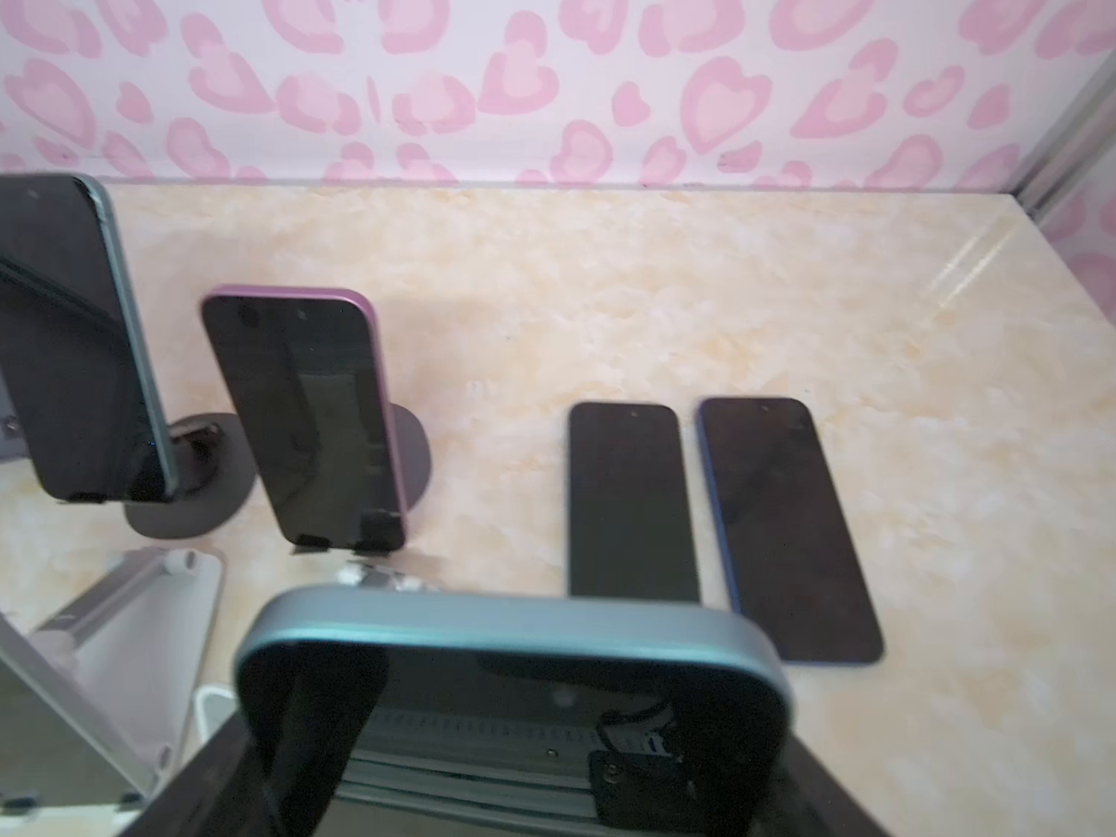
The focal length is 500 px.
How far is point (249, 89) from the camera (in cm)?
44.9
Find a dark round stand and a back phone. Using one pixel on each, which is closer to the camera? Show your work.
Dark round stand: at (210, 499), depth ≈ 31.0 cm
Back phone: at (787, 549), depth ≈ 27.7 cm
Depths: 27.7 < 31.0
Closer: back phone
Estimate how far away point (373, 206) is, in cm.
45.9
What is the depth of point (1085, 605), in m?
0.266
